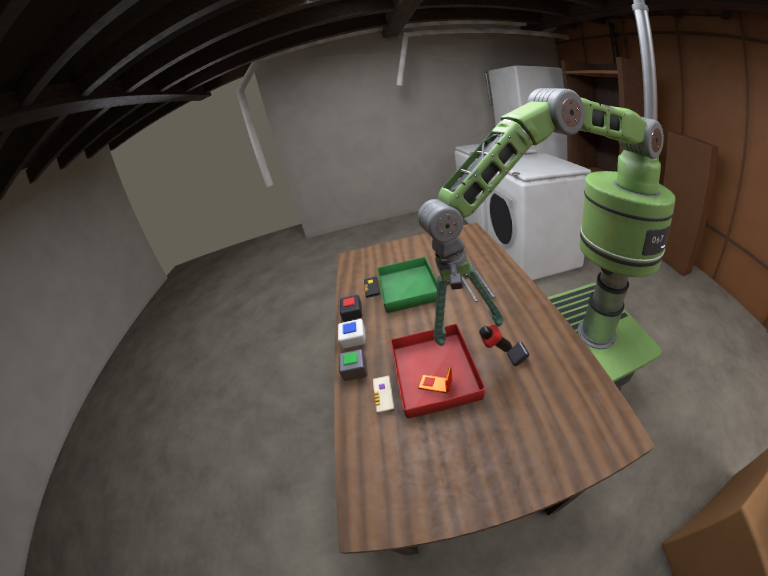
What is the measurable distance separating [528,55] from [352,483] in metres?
4.706

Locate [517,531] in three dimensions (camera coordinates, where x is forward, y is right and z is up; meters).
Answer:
(0.909, 0.587, -1.071)

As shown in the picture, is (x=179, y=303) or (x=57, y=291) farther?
(x=179, y=303)

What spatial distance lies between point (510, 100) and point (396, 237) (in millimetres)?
2138

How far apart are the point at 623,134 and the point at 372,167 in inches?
133.04

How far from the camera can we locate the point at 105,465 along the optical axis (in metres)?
1.378

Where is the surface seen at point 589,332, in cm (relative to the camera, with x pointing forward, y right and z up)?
(105.1, 87.4, -18.9)

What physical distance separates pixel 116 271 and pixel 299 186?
301.4 centimetres

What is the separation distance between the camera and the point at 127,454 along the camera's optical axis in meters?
1.490

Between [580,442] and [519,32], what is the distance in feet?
13.229

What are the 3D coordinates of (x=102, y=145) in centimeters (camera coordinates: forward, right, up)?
(231.5, -366.7, 185.6)

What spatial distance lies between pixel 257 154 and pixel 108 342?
3182mm

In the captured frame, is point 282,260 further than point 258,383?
Yes

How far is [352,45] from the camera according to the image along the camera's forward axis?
2.705m

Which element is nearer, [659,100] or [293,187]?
[659,100]

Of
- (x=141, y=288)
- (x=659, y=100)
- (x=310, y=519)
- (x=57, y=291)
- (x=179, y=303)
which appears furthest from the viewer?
(x=141, y=288)

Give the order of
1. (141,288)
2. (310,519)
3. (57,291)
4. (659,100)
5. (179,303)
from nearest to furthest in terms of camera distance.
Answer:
(310,519), (659,100), (57,291), (179,303), (141,288)

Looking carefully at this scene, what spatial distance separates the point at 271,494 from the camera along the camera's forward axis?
127.1cm

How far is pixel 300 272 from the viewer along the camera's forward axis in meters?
3.252

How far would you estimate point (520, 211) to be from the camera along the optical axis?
6.401ft

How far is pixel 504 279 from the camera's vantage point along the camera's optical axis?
3.735ft

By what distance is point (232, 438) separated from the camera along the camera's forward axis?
1.607m

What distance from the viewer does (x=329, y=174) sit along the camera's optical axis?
141.71 inches
